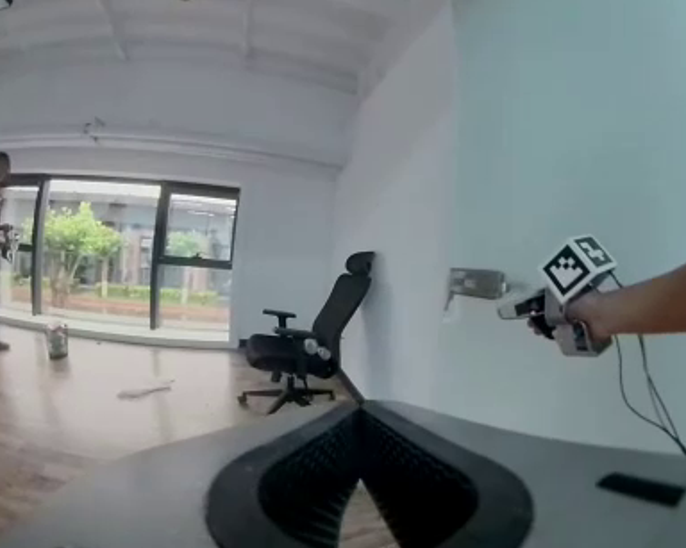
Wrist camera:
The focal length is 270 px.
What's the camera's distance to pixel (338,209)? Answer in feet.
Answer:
9.5
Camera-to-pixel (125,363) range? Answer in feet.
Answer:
7.0
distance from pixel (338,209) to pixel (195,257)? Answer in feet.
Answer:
6.1
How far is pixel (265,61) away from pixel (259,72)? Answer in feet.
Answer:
0.5
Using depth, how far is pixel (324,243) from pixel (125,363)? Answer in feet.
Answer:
8.0
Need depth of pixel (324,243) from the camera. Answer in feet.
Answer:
10.3
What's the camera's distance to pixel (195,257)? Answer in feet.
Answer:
10.2
